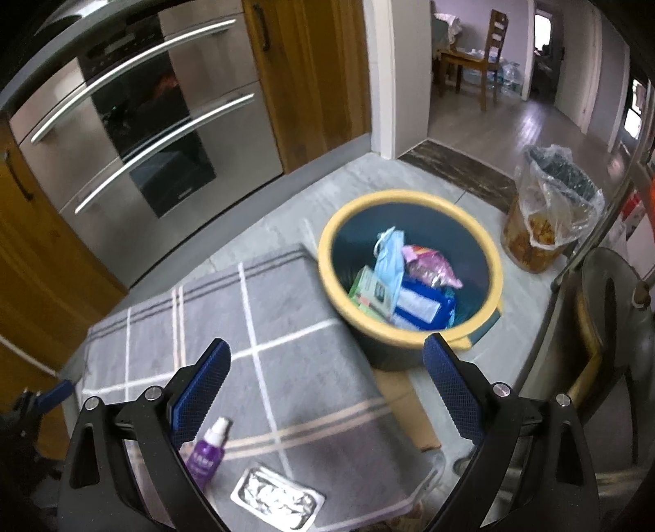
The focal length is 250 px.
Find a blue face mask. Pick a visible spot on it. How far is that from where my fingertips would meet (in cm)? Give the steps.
Where the fingertips would meet: at (329, 340), depth ≈ 12.9 cm
Blue face mask: at (389, 264), depth ≈ 43.0 cm
Ahead = object depth - fingertip depth = 43.0 - 12.9 = 30.1 cm
Right of the fingertips ≈ 10.7 cm
Down from the fingertips ≈ -4.7 cm
Total distance = sqrt(ahead^2 + right^2 + down^2) = sqrt(30.1^2 + 10.7^2 + (-4.7)^2) = 32.3 cm
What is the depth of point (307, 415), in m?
0.249
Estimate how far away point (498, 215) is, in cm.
69.1
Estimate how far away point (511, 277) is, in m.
0.555
